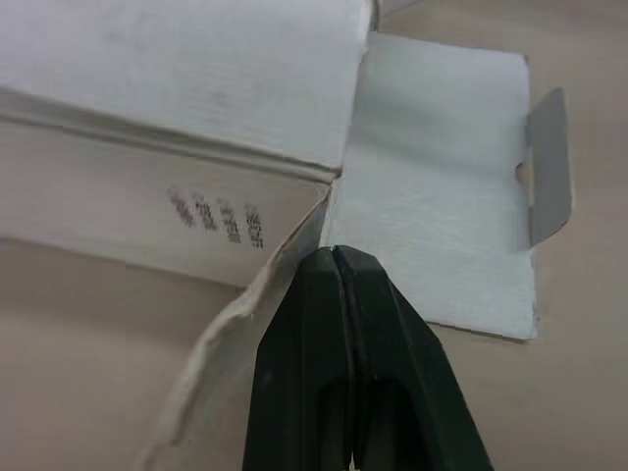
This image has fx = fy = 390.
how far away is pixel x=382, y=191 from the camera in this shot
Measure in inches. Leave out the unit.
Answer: 6.1
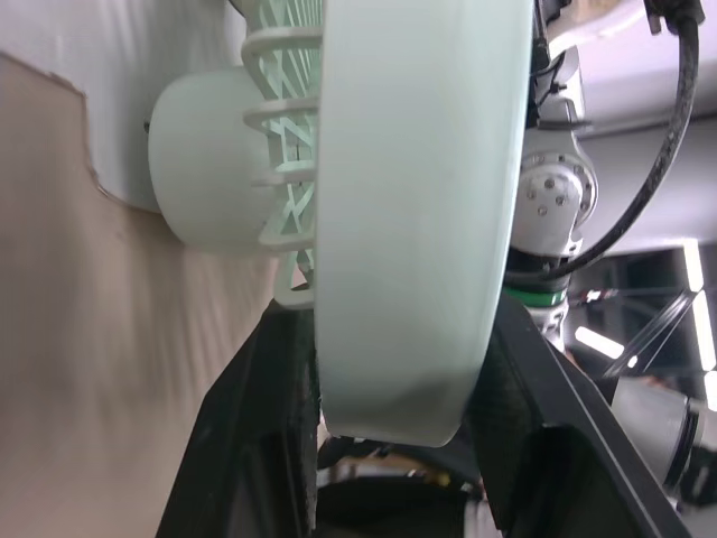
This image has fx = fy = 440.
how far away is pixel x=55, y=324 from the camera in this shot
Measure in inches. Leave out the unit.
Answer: 3.2
